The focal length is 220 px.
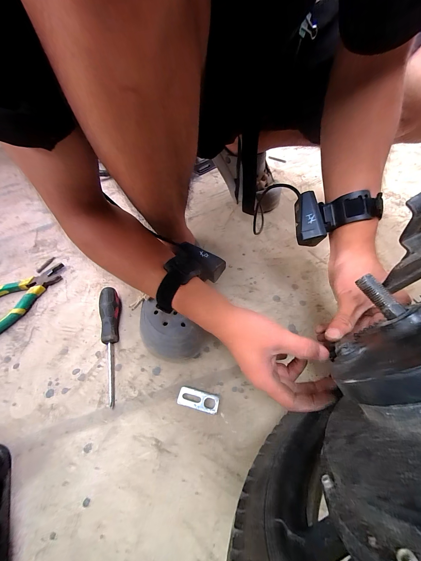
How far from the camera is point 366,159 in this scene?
25.9 centimetres

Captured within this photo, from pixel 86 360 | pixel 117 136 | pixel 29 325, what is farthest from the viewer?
pixel 29 325

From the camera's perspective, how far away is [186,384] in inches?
13.11

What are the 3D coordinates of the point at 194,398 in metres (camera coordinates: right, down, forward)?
(-0.024, 0.173, 0.321)

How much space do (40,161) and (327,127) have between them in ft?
1.079

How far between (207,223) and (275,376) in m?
0.403

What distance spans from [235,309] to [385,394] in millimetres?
148

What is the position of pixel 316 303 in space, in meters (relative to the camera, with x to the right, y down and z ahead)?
(0.193, 0.041, 0.401)

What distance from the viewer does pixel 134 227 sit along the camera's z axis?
0.895 feet

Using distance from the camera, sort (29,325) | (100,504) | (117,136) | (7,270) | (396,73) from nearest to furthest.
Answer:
(117,136) → (396,73) → (100,504) → (29,325) → (7,270)

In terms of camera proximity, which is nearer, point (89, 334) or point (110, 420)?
point (110, 420)

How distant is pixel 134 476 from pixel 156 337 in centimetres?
17.1

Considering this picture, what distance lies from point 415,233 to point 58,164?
0.293m

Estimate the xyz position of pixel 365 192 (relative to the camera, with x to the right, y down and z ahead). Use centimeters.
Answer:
(18.5, -10.5, 26.3)

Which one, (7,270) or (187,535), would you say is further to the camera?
(7,270)

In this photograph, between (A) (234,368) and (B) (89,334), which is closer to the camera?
(A) (234,368)

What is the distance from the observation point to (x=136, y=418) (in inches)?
12.31

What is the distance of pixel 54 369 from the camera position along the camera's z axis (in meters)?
0.358

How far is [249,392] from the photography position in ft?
1.068

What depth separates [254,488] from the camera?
0.180 metres

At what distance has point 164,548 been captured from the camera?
0.241 metres

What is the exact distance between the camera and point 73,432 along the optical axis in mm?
306

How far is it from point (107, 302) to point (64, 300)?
4.47 inches
